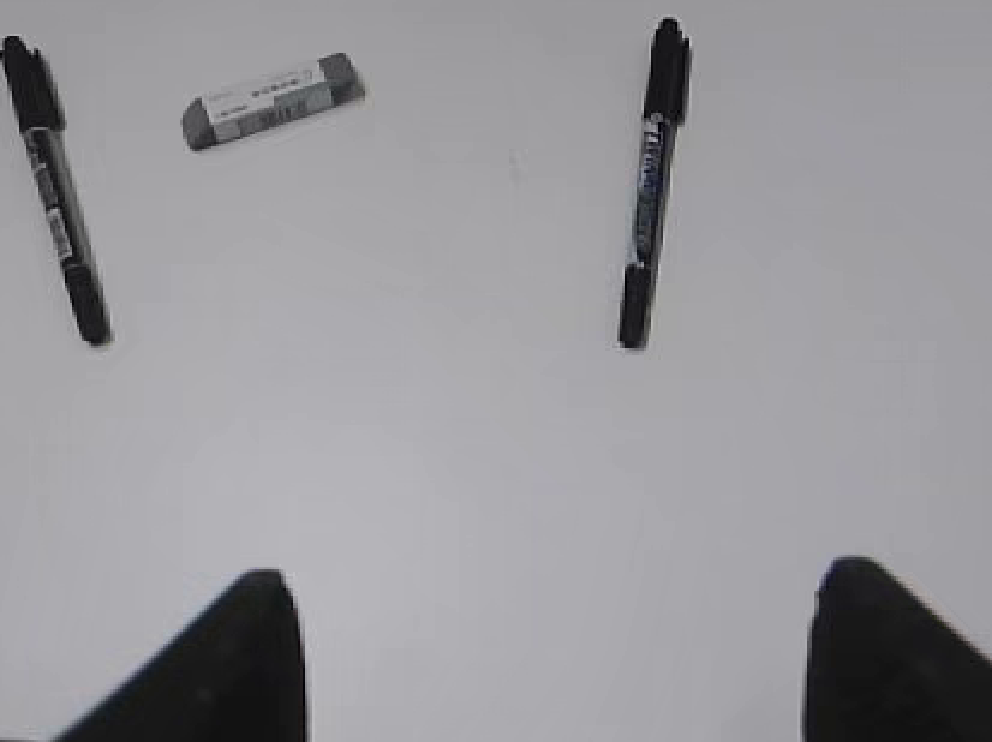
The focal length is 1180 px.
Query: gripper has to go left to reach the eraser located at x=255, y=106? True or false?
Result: True
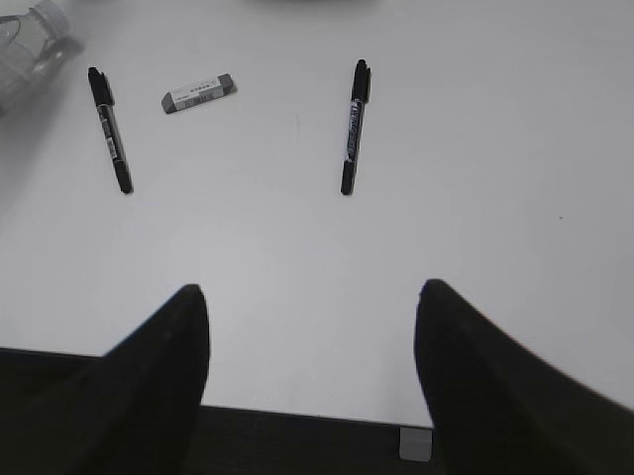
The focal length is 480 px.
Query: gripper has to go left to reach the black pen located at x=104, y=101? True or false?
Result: True
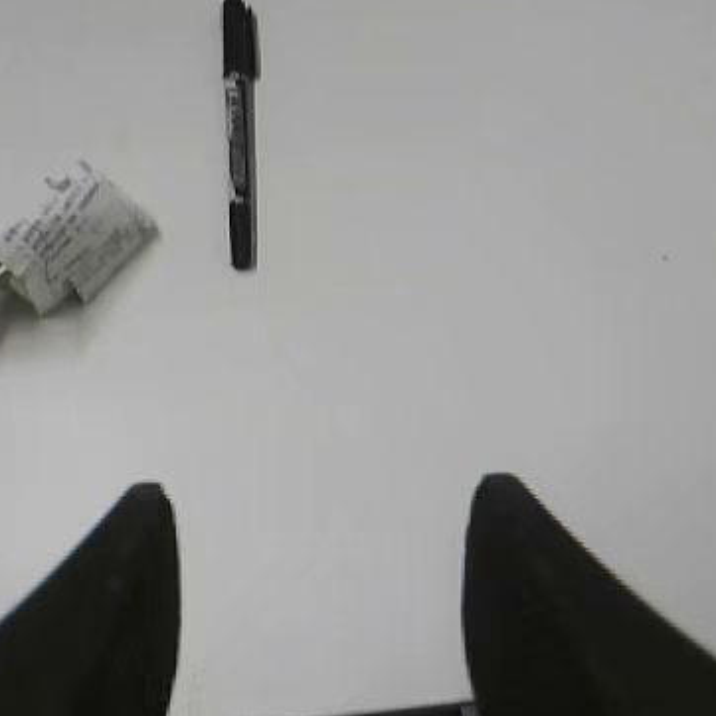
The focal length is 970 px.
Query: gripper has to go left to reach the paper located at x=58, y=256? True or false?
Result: True
